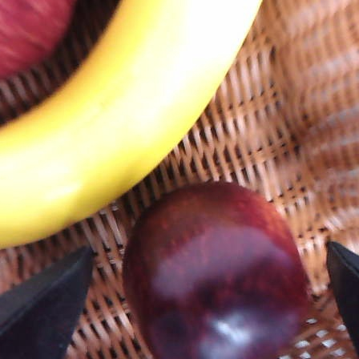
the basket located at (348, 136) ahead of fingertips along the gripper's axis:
3.1 cm
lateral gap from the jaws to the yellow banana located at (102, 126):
3.5 cm to the left
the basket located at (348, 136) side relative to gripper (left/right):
right
